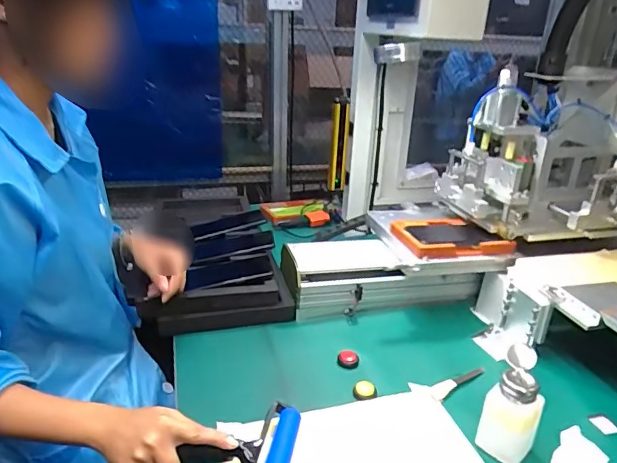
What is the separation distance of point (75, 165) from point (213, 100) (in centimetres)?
82.4

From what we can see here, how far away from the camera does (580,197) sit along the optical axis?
0.865 meters

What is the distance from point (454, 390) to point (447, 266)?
0.690 ft

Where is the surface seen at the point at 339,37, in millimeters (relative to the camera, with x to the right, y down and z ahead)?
(111, -705, 1762)

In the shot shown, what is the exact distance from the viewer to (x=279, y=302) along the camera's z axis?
0.797m

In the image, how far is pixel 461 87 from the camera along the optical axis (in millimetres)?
2655

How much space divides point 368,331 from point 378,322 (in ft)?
0.090

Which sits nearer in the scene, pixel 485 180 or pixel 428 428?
pixel 428 428

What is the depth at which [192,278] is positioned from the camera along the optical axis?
838 millimetres

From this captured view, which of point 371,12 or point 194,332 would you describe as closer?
point 194,332

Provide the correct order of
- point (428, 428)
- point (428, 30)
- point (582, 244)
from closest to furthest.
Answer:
point (428, 428), point (428, 30), point (582, 244)

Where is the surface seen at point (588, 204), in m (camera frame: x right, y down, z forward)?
(0.465, -0.044, 0.807)

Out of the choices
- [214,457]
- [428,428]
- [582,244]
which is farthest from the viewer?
[582,244]

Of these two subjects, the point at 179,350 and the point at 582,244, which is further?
the point at 582,244

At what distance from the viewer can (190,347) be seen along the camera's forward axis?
0.756 metres

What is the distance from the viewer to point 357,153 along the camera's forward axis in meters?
1.068

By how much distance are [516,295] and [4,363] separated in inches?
28.57

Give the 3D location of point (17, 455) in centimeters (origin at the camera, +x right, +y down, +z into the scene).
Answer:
(-38.0, 29.3, 63.5)

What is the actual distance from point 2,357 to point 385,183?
2.719ft

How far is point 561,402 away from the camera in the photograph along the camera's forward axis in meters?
0.676

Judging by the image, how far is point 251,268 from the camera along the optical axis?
0.833m

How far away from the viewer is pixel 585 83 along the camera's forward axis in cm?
87.6

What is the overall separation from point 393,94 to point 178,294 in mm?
598
